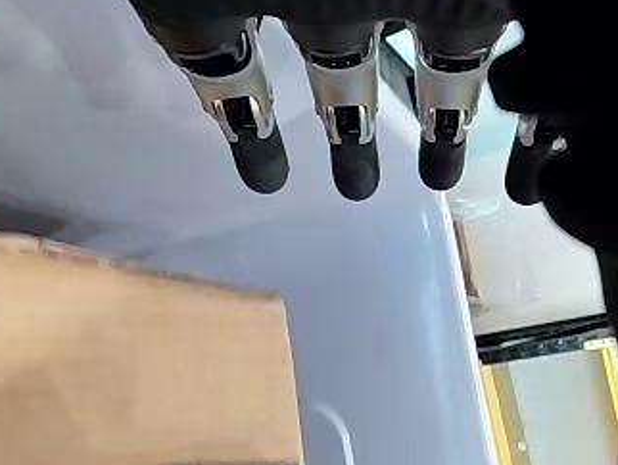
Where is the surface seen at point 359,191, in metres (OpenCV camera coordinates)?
(0.016, -0.012, 0.188)

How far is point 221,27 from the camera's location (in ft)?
0.390

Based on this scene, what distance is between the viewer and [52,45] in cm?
19.9

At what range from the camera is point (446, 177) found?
18.3 centimetres

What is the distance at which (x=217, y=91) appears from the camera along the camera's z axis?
14.4 centimetres

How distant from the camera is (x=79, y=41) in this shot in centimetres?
20.0

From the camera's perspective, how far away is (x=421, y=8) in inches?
3.34

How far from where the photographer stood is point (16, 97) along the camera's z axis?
0.698 feet

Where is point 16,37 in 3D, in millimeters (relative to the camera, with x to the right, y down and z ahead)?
(-81, -53, 192)

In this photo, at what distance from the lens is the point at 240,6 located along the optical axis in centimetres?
9.3

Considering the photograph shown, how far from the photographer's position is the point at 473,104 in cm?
16.2
